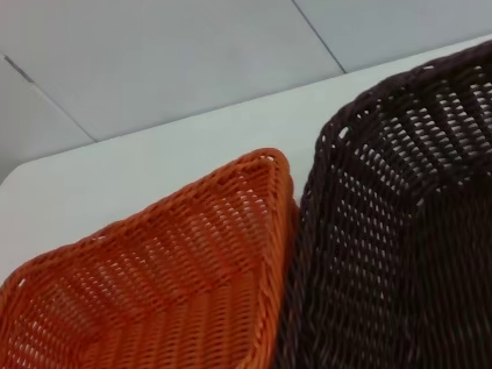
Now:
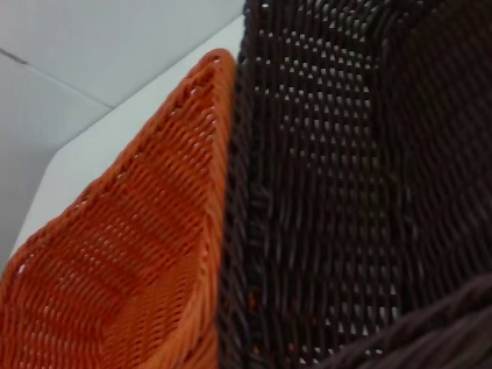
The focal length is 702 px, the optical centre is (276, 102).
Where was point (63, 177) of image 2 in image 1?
[27, 192]
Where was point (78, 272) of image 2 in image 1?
[70, 298]
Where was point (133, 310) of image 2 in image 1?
[115, 343]
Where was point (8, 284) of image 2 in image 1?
[9, 295]
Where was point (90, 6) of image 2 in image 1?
[119, 54]
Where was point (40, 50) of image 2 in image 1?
[52, 75]
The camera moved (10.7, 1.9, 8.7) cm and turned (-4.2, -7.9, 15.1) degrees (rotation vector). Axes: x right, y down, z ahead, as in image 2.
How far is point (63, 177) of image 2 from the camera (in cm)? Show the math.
Match in image 1: (27, 192)
Lens distortion: small
Without the rotation = (27, 192) rotated by (4.2, 7.9, -15.1) degrees = (156, 185)
Parallax in x = 156 - 63 = 93 px
Pixels from centre = 156 - 276 = -120 px
Depth = (focal length · move right - pixels from centre · move ahead) / parallax = (702 · 10.7 - (-120) · 8.7) / 93 = (7511.4 - (-1044)) / 93 = 8555.4 / 93 = 92.0 cm
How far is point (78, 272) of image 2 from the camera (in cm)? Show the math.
Match in image 1: (70, 298)
Lens distortion: small
Without the rotation = (70, 298) rotated by (4.2, 7.9, -15.1) degrees = (222, 272)
Parallax in x = 222 - 78 = 144 px
Pixels from centre = 222 - 276 = -54 px
Depth = (focal length · move right - pixels from centre · move ahead) / parallax = (702 · 10.7 - (-54) · 8.7) / 144 = (7511.4 - (-469.8)) / 144 = 7981.2 / 144 = 55.4 cm
